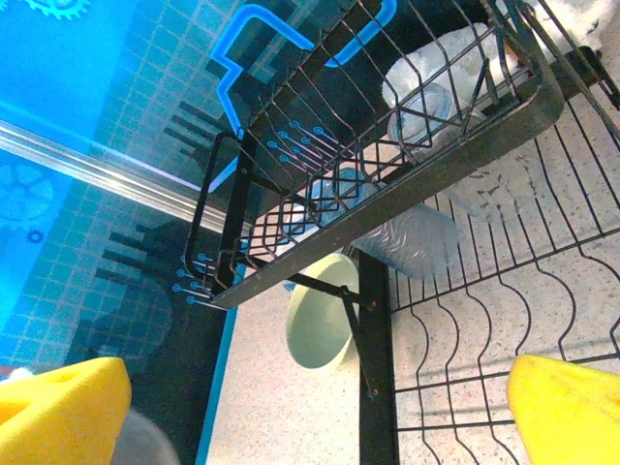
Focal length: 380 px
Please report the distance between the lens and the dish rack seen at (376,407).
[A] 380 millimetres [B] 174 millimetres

[A] 380 millimetres

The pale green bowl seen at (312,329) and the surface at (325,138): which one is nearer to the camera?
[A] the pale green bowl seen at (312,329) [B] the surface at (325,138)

[A] the pale green bowl seen at (312,329)

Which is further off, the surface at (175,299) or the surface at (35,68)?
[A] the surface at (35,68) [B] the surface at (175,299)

[B] the surface at (175,299)

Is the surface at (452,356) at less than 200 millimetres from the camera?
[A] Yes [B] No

[B] No

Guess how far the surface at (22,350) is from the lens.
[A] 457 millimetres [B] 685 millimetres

[B] 685 millimetres

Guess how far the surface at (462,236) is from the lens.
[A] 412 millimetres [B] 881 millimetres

[A] 412 millimetres

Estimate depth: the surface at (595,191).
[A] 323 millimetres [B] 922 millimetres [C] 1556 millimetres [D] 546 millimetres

[A] 323 millimetres

